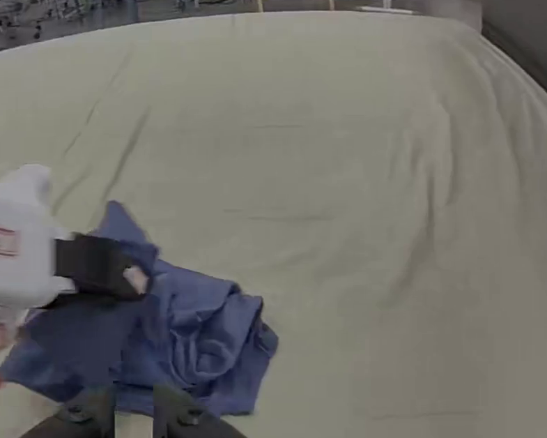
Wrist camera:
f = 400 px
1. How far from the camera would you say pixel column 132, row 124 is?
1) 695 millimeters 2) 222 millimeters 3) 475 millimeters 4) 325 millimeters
1) 695 millimeters
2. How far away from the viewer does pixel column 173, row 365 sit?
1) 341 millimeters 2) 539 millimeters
1) 341 millimeters
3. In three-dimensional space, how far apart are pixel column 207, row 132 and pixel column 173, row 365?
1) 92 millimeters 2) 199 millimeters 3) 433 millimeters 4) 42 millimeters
3) 433 millimeters
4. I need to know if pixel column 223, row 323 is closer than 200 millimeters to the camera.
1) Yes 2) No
2) No
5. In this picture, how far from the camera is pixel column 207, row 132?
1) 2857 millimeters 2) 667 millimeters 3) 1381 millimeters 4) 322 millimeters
2) 667 millimeters
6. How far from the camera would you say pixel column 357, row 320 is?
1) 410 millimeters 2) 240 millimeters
1) 410 millimeters
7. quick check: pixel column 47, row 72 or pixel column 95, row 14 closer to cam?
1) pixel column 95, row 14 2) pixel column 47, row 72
2) pixel column 47, row 72
